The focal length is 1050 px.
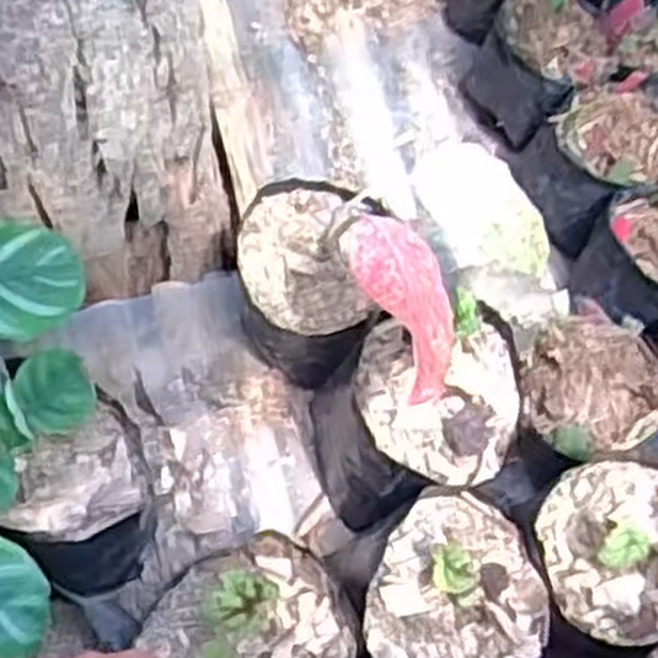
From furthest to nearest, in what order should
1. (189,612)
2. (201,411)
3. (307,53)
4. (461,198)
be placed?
(307,53), (201,411), (461,198), (189,612)

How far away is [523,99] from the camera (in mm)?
910

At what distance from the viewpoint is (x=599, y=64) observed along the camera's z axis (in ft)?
2.975

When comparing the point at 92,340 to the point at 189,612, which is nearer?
the point at 189,612

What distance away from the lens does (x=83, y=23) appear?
2.037ft

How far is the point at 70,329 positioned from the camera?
814mm

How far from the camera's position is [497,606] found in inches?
25.09

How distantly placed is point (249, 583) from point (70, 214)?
11.65 inches

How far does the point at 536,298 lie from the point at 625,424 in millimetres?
168

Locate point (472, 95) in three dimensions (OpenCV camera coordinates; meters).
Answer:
(0.129, -0.208, 0.967)

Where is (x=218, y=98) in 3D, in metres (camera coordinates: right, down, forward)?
(-0.097, -0.201, 0.952)

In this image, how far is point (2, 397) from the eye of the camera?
0.623 m

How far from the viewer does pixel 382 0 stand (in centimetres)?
102.6

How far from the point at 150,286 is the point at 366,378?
253 millimetres

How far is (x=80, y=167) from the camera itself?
0.704 m

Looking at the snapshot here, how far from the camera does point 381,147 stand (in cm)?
94.4

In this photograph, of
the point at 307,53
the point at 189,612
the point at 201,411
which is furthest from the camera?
the point at 307,53

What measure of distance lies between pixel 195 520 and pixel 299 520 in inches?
3.04

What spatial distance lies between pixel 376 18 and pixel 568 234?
0.969 feet

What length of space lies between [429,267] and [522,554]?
18.9 centimetres

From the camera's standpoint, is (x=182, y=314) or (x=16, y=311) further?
(x=182, y=314)

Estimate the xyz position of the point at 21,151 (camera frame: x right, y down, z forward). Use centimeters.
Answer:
(-19.4, -11.0, 68.0)

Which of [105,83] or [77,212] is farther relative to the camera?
[77,212]
